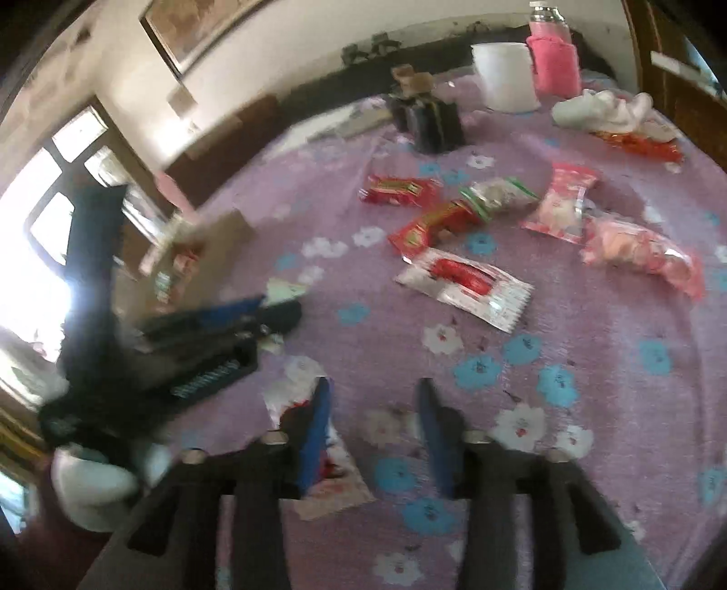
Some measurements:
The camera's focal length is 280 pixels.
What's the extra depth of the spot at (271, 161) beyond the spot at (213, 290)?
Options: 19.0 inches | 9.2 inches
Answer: 9.2 inches
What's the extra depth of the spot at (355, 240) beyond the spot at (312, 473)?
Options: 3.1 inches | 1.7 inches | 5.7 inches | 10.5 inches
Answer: 5.7 inches
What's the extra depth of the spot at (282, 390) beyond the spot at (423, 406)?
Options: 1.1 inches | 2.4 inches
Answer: 2.4 inches
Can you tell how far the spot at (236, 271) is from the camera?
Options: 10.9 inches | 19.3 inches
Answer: 10.9 inches
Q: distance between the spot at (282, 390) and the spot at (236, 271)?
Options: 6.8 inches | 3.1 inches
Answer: 6.8 inches
